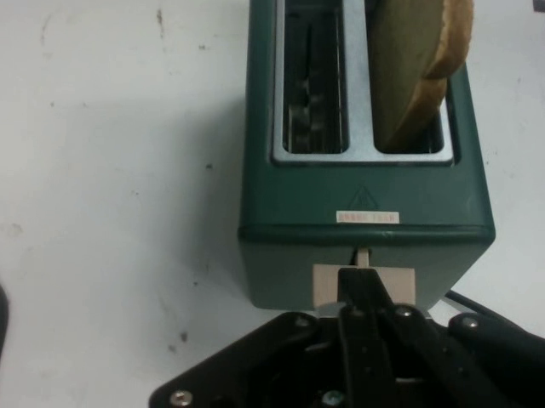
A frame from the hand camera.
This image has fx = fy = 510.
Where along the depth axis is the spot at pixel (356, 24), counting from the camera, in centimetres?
30.7 centimetres

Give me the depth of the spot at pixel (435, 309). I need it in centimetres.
39.7 centimetres

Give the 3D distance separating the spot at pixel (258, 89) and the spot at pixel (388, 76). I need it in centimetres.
7.8 centimetres

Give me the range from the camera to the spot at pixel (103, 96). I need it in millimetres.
491 millimetres

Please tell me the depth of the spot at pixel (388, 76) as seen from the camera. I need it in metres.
0.303 metres

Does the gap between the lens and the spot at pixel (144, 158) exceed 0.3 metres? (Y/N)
Y

